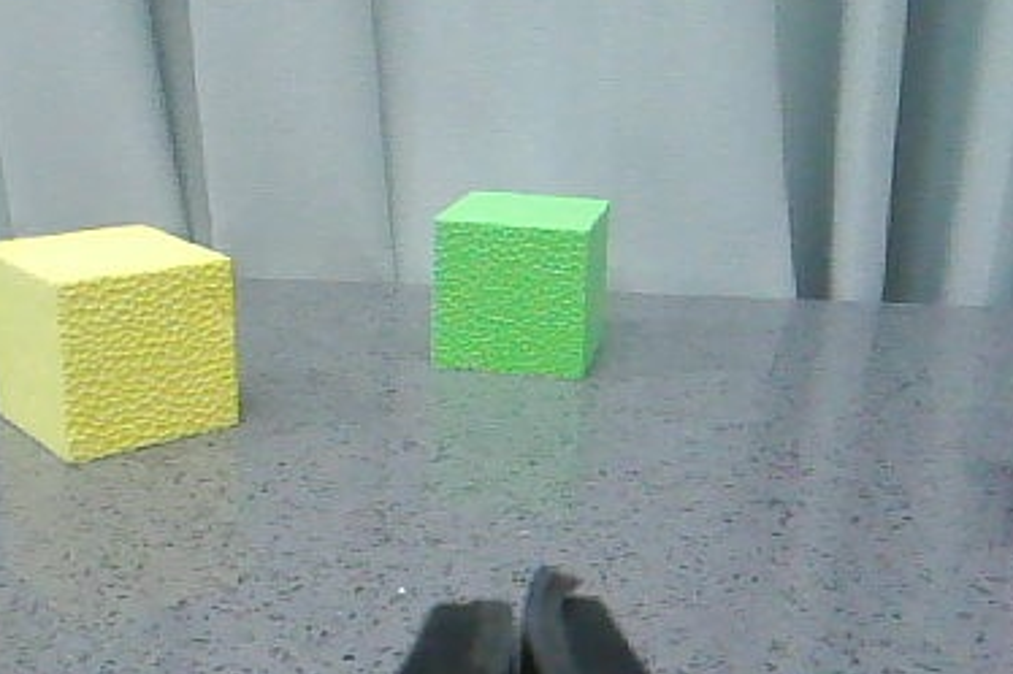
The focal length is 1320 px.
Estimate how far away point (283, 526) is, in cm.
38.4
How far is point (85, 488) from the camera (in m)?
0.407
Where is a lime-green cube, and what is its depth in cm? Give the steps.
Location: (521, 261)
Endpoints: (515, 372), (524, 196)
Apparent size = sqrt((524 - 515)^2 + (372 - 196)^2) = 176 px
True size: about 7.2 cm
Distance from the camera = focal length * true size / apparent size = 1320 * 7.2 / 176 = 54.0 cm
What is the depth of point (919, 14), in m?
0.631
